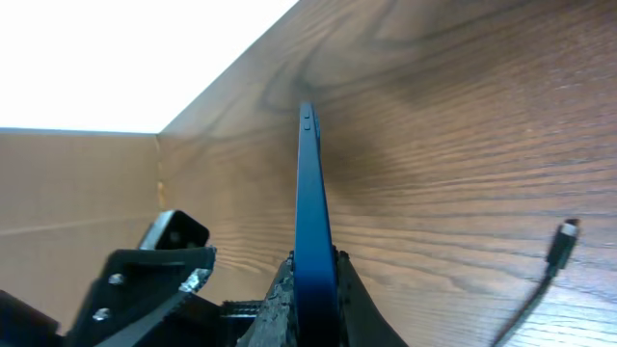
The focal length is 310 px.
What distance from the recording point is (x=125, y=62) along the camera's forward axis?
1.589 feet

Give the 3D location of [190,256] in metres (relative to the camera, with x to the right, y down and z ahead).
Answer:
(-0.062, 0.046, 0.169)

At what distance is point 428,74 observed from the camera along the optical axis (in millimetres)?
269

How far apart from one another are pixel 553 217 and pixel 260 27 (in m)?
0.401

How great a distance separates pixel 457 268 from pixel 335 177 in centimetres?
15.4

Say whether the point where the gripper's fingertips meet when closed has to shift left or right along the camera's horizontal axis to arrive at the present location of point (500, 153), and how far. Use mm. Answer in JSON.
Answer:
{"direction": "right", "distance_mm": 145}

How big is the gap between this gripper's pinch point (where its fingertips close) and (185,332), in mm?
165

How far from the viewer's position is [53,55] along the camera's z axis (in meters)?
0.448

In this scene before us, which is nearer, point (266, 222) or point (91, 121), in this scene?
point (266, 222)

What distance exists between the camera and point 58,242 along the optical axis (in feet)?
2.283

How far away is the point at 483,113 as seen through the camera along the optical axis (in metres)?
0.238

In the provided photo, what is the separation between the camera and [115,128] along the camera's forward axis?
76.7cm

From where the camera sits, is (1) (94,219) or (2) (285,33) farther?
(1) (94,219)

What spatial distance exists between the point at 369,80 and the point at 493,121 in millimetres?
125

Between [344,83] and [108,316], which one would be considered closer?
[108,316]

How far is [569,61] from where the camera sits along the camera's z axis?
0.654 ft

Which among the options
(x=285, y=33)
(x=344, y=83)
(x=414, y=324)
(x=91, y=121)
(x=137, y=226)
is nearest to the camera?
(x=414, y=324)

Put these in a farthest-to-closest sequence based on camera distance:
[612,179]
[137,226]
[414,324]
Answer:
[137,226]
[414,324]
[612,179]

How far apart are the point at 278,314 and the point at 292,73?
37.4cm

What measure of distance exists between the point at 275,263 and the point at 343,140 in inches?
8.51

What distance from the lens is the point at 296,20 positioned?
1.299 feet

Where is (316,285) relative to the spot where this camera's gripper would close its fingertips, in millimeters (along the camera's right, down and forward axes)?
(3, -7, -17)

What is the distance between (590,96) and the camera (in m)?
0.193

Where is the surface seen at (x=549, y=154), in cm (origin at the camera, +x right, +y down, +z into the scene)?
(16.4, -1.2, 20.8)

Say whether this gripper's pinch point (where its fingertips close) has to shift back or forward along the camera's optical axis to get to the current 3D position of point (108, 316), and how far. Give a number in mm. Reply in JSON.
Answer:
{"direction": "forward", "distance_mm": 67}

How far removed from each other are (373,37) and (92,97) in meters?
0.555

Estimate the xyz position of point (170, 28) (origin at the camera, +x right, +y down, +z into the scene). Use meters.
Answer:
(-0.180, -0.191, 0.414)
